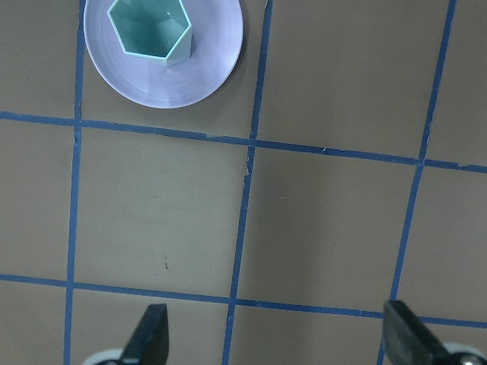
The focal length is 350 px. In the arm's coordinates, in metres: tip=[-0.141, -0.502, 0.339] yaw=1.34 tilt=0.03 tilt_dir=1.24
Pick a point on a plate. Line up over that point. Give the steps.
Plate: pixel (205, 73)
Going straight down, the gripper lands at: (249, 196)
Offset right in the picture ≈ -0.054 m
Offset up in the picture ≈ 0.170 m
Picture right, in the arm's axes = (cos(yaw), sin(yaw)) = (cos(1.34), sin(1.34)) = (0.229, 0.973)
Picture up, in the arm's axes = (-sin(yaw), cos(yaw)) = (-0.973, 0.229)
Move = offset right · picture right + offset up · picture up = -0.054 · (0.229, 0.973) + 0.170 · (-0.973, 0.229) = (-0.178, -0.014) m
Target = tip + move = (-0.141, -0.502) + (-0.178, -0.014) = (-0.319, -0.516) m
Length of the move = √((-0.178)² + (-0.014)²) = 0.179 m
Lined up to begin with (within 0.02 m)? 0.179 ≥ 0.02, so no
